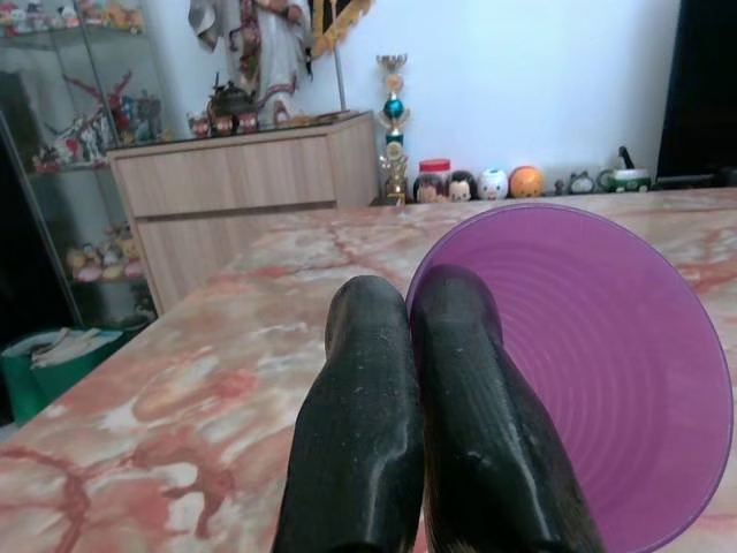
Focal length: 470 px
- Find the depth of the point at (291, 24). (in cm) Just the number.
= 123.9
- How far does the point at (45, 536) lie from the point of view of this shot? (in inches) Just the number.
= 10.5
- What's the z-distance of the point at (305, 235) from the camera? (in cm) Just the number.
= 79.1
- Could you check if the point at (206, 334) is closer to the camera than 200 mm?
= No
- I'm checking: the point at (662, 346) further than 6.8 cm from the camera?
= Yes
